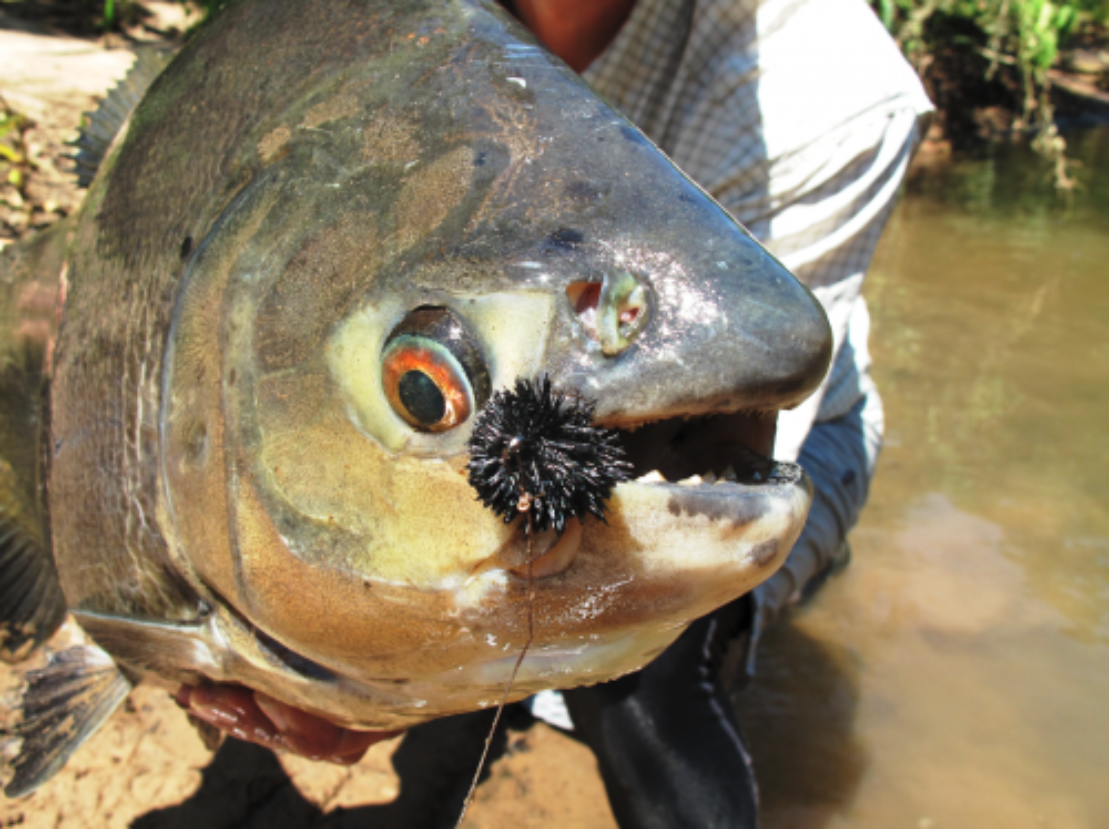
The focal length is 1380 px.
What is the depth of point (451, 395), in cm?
25.7
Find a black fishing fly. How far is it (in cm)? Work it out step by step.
Position in the image: (544, 457)
Opposite edges: (475, 422), (611, 490)
Size in pixels = sqrt((611 - 475)**2 + (490 - 422)**2) = 152 px
True size ~ 2.7 cm
Depth = focal length * true size / size in pixels = 1380 * 2.7 / 152 = 24.5 cm
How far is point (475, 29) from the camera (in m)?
0.301
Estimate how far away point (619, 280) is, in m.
0.251
